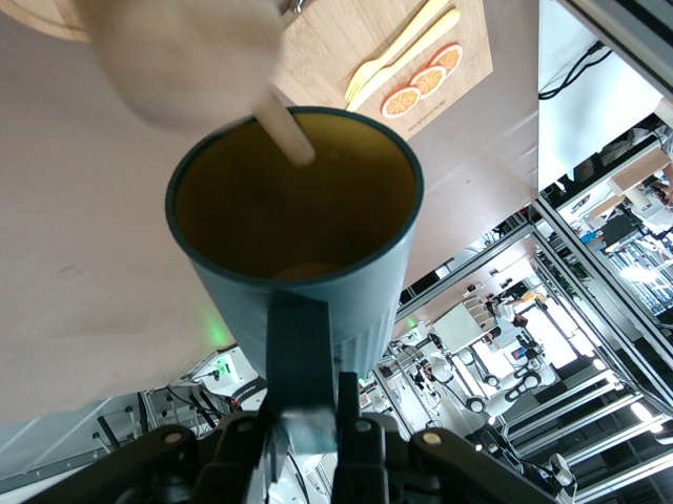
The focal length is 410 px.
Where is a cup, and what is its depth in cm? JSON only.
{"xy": [298, 251], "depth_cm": 19.9}
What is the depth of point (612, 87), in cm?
99.1
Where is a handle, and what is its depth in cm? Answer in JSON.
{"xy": [410, 30], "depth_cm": 45.0}
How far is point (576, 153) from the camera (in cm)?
133.8
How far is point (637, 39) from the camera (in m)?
0.38
